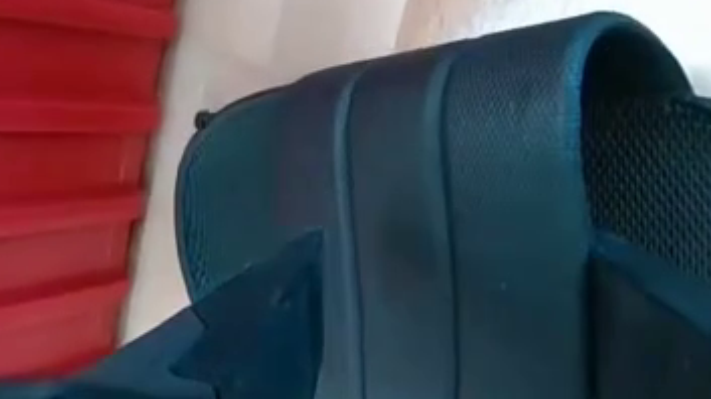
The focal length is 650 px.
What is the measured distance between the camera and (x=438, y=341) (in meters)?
0.118

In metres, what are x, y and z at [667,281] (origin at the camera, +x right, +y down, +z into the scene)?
(0.039, 0.010, 0.081)

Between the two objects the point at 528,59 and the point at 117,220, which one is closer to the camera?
the point at 528,59

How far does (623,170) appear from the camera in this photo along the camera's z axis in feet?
0.422

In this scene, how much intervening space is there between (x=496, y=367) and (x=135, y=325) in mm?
175

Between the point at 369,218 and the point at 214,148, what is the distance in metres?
0.064

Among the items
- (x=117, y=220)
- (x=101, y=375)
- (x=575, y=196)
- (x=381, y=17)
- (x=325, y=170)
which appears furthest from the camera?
(x=117, y=220)

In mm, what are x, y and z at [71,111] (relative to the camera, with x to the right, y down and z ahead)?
(-85, -26, 197)

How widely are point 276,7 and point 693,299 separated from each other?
158 mm

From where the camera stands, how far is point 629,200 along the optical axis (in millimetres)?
129

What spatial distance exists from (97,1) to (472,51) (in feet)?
0.422

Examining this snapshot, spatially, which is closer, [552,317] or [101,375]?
[101,375]

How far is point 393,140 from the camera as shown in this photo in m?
0.117

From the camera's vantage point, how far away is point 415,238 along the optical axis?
0.117m

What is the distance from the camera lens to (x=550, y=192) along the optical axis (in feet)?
0.318

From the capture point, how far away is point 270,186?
0.514 ft

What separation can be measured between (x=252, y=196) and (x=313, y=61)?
0.053 m

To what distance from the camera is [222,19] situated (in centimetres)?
21.5

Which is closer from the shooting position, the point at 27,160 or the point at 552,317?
the point at 552,317

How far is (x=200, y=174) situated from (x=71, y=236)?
2.58 inches

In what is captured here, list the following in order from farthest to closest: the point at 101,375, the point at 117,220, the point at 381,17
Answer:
1. the point at 117,220
2. the point at 381,17
3. the point at 101,375

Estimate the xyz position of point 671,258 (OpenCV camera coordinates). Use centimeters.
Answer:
(6.2, 1.2, 12.5)

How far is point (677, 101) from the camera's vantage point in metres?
0.122
